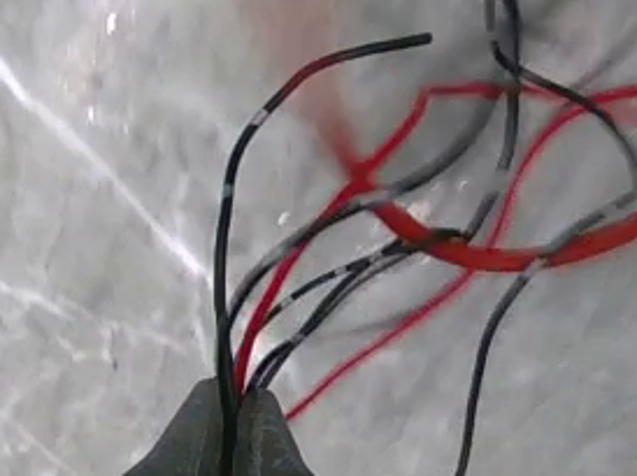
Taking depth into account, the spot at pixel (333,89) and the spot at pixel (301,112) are 0.008 metres apart.
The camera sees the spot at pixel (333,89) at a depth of 0.174 metres.
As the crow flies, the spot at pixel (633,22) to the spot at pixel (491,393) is 0.082 metres.
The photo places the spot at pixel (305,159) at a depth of 0.180 metres.
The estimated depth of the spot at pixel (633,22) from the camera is 0.164 metres.
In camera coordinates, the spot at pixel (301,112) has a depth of 0.176 metres.
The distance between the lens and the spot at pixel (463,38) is 0.168 metres.
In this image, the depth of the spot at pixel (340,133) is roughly 0.177 metres.
